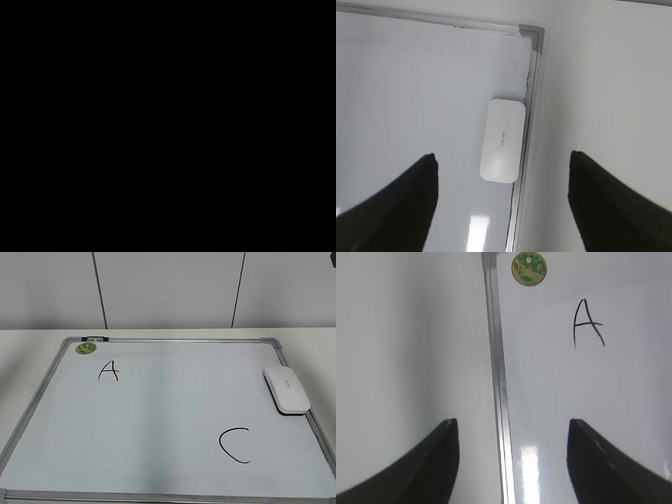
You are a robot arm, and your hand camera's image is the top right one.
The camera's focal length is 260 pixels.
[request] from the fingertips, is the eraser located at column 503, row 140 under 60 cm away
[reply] yes
